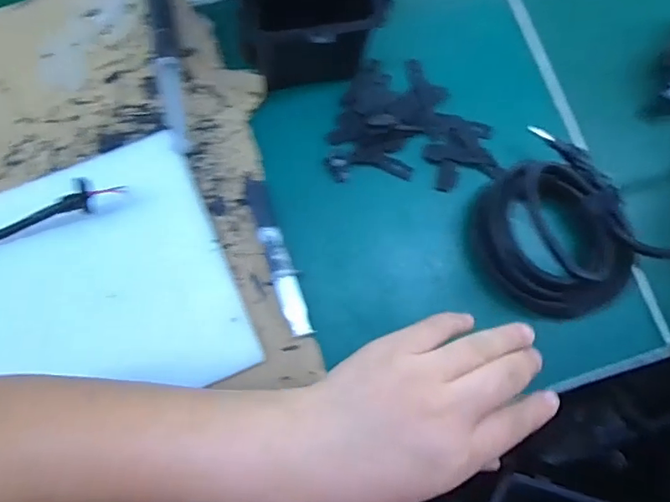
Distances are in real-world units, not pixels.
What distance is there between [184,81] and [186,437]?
0.294m

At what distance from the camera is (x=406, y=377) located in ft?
0.850

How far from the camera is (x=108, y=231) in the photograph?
0.381m

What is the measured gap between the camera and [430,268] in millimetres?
440

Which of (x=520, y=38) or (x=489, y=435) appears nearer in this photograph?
(x=489, y=435)

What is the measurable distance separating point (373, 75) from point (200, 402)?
1.042 ft

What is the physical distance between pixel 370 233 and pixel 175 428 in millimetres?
234

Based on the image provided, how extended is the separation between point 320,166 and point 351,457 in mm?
251

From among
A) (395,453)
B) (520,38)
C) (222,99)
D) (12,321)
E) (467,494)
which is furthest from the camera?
(467,494)

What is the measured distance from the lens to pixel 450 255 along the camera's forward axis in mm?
443

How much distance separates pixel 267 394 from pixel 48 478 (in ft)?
0.375

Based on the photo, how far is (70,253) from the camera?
1.249 feet

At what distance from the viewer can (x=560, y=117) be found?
1.537 feet

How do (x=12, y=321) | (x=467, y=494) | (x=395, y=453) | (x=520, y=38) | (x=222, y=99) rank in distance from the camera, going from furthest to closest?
(x=467, y=494)
(x=520, y=38)
(x=222, y=99)
(x=12, y=321)
(x=395, y=453)

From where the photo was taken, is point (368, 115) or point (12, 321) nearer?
point (12, 321)

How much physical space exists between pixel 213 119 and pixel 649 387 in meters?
0.528

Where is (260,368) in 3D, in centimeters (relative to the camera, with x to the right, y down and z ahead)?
(-5.7, 8.9, 39.1)

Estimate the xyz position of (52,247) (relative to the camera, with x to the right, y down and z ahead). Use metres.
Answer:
(-0.214, -0.003, 0.377)

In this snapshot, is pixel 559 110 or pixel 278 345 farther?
pixel 559 110

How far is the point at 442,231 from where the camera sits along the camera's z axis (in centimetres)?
44.5

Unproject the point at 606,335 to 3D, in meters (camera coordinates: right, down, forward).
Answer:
(0.218, 0.069, 0.450)

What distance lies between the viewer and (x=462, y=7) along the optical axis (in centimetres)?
49.1

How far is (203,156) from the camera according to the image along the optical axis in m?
0.422
